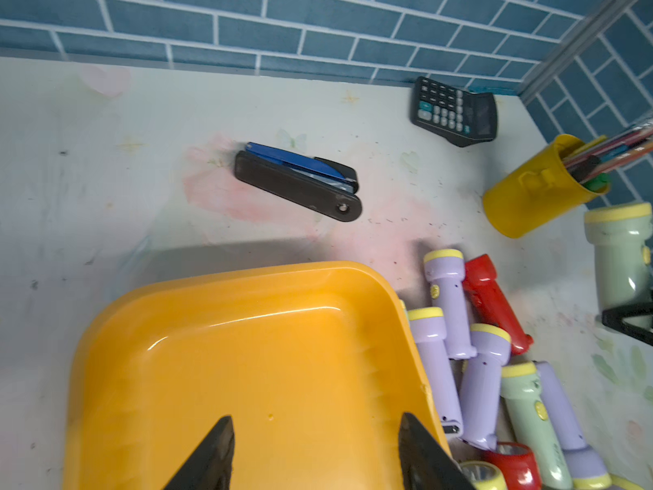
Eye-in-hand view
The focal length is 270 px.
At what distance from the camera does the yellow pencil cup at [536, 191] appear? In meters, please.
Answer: 0.390 meters
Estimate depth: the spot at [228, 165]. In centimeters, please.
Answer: 33.6 centimeters
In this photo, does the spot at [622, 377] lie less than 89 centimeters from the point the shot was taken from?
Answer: yes
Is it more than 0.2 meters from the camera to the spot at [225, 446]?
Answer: no
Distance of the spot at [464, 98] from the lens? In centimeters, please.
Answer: 53.0 centimeters
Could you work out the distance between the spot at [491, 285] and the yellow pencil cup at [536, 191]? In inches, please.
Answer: 5.7 inches
